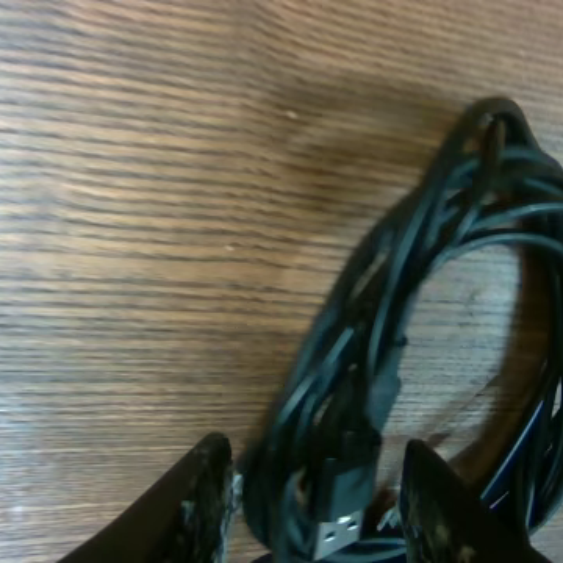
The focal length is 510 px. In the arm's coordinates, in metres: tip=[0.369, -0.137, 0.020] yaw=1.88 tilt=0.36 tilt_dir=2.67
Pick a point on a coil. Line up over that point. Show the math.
Coil: pixel (557, 297)
Going straight down, the gripper lands at: (295, 414)
Gap right in the image ≈ 0.074 m
Gap up in the image ≈ 0.021 m
Image right, in the arm's axes = (cos(yaw), sin(yaw)) = (cos(1.88), sin(1.88)) = (-0.304, 0.953)
Image up, in the arm's axes = (-sin(yaw), cos(yaw)) = (-0.953, -0.304)
Move = gap right × image right + gap up × image up = 0.074 × (-0.304, 0.953) + 0.021 × (-0.953, -0.304) = (-0.043, 0.064) m
Target = tip + move = (0.369, -0.137) + (-0.043, 0.064) = (0.326, -0.073) m
Distance to move = √((-0.043)² + 0.064²) = 0.077 m
Lined up already (within 0.02 m)? 0.077 ≥ 0.02, so no
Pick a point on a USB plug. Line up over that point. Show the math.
USB plug: pixel (338, 529)
Going straight down, the gripper lands at: (295, 414)
Gap right in the image ≈ 0.007 m
Gap up in the image ≈ -0.023 m
Image right, in the arm's axes = (cos(yaw), sin(yaw)) = (cos(1.88), sin(1.88)) = (-0.304, 0.953)
Image up, in the arm's axes = (-sin(yaw), cos(yaw)) = (-0.953, -0.304)
Move = gap right × image right + gap up × image up = 0.007 × (-0.304, 0.953) + (-0.023) × (-0.953, -0.304) = (0.020, 0.014) m
Target = tip + move = (0.369, -0.137) + (0.020, 0.014) = (0.389, -0.123) m
Distance to move = √(0.020² + 0.014²) = 0.024 m
Lined up already (within 0.02 m)? 0.024 ≥ 0.02, so no
